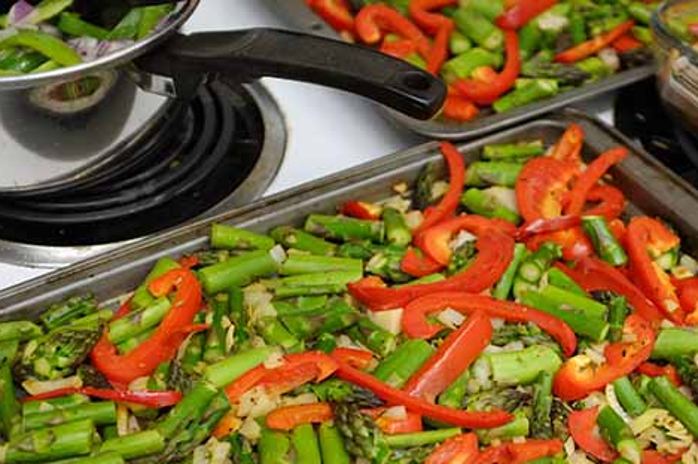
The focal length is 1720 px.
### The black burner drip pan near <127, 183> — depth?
Approximately 91.2 cm.

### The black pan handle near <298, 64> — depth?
Approximately 84.4 cm.

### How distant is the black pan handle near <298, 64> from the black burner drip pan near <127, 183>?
12.7 cm

